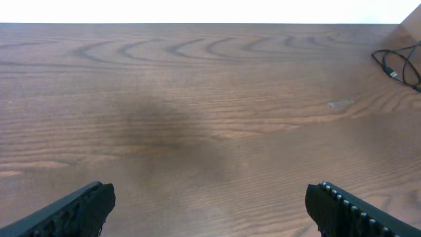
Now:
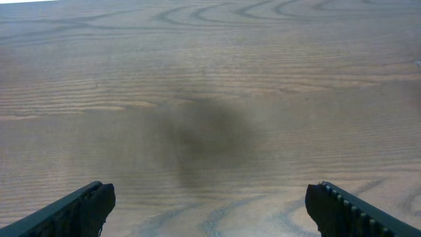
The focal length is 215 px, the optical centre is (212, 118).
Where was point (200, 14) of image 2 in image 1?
[127, 51]
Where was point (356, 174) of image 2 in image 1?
[286, 224]
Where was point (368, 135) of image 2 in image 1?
[294, 180]
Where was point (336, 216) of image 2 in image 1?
on the gripper
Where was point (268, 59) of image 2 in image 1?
[199, 103]
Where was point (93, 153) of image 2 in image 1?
out of view
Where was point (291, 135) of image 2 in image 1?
[224, 188]
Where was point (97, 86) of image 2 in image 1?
out of view
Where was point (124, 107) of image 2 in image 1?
[23, 171]
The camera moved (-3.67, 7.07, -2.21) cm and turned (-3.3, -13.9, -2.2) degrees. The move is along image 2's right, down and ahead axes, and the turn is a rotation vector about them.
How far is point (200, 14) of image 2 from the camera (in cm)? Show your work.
Match in image 1: (127, 51)
Lens distortion: small
Without the rotation = (127, 51) rotated by (3.3, 13.9, 2.2) degrees = (185, 40)
Disparity in y = 40 - 14 = 26 px
Pixels from centre = 40 - 118 = -78 px
Depth = (focal length · move down - pixels from centre · move ahead) / disparity = (215 · 7.07 - (-78) · (-2.21)) / 26 = (1520.05 - 172.38) / 26 = 1347.67 / 26 = 51.8 cm
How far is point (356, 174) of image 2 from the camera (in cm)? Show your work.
Match in image 1: (286, 224)
Lens distortion: small
Without the rotation = (286, 224) rotated by (3.3, 13.9, 2.2) degrees = (343, 225)
Disparity in y = 225 - 174 = 51 px
Pixels from centre = 225 - 118 = 107 px
Depth = (focal length · move down - pixels from centre · move ahead) / disparity = (215 · 7.07 - 107 · (-2.21)) / 51 = (1520.05 - (-236.47)) / 51 = 1756.52 / 51 = 34.4 cm
